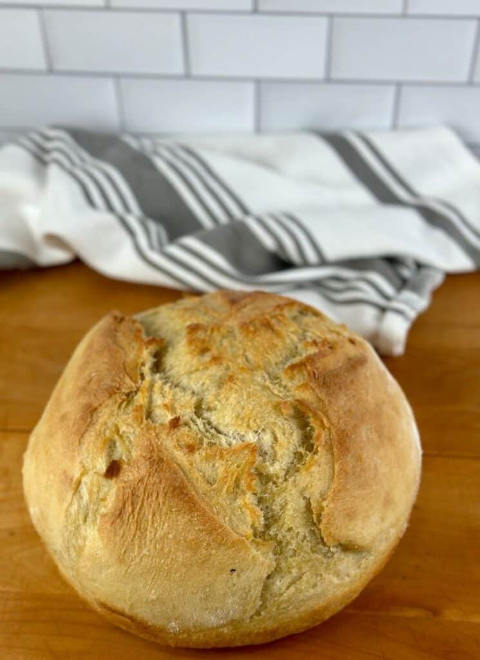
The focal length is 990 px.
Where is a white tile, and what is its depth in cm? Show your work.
Location: (115, 41)
Edge pixels: (49, 37), (180, 46)
Size in pixels = sqrt((180 - 49)**2 + (46 - 37)**2) = 131 px
Physical size ~ 13.4 cm
Depth = focal length * physical size / size in pixels = 990 * 13.4 / 131 = 101.3 cm
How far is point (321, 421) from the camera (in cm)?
67.7
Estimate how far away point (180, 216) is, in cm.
99.0
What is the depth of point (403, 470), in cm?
69.0
